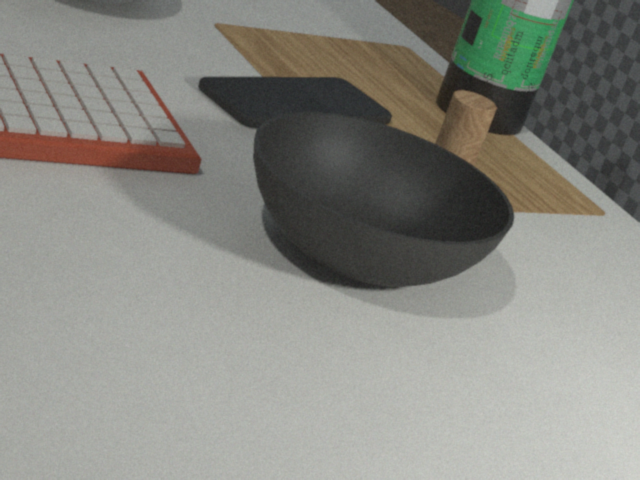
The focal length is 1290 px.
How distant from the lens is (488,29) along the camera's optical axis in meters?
1.014

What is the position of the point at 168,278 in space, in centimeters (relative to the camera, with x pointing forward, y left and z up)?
(68.9, 8.1, -2.1)

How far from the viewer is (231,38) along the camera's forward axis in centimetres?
106.1

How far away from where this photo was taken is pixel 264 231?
2.532 ft

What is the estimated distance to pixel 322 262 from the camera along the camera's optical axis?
729 mm

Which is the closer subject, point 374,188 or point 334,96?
point 374,188

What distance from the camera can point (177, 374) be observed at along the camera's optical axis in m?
0.613

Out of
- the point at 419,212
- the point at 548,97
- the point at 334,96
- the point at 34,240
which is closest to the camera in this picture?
the point at 34,240

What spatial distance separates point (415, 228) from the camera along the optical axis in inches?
32.04

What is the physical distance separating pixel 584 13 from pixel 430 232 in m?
0.780

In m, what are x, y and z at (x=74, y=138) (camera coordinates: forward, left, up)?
(0.774, 0.147, 0.061)

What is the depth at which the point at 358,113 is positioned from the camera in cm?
97.0

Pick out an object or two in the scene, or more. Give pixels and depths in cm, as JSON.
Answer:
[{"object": "phone", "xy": [289, 97], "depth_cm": 95.7}]

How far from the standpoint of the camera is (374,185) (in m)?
0.829

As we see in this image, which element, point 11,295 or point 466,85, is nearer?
point 11,295

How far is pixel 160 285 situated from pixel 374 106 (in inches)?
14.22

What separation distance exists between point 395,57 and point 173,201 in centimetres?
43.0

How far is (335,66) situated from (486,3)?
14.0 cm
